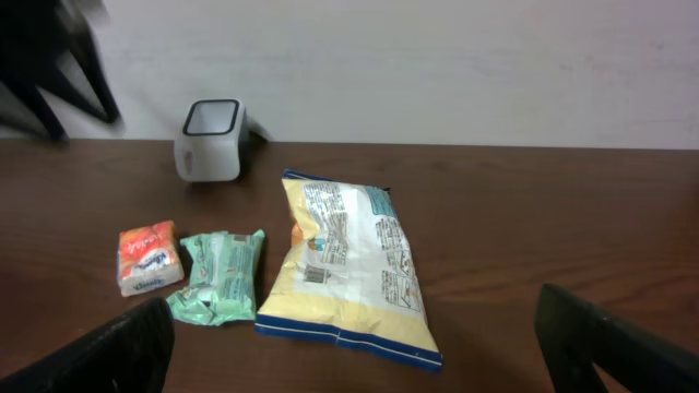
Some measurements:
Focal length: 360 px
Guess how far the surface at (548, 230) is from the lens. From where the picture was taken, the surface at (548, 230) is about 39.2 cm away.
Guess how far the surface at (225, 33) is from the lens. From where the picture was taken, the surface at (225, 33) is about 54.2 cm away.
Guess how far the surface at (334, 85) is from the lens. From where the picture was taken, the surface at (334, 85) is about 56.9 cm away.
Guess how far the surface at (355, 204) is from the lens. From where the picture was taken, the surface at (355, 204) is about 35.7 cm away.
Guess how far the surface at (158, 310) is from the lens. From where the picture was taken, the surface at (158, 310) is about 8.7 cm away.
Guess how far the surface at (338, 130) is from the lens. From where the picture was taken, the surface at (338, 130) is about 61.0 cm away.
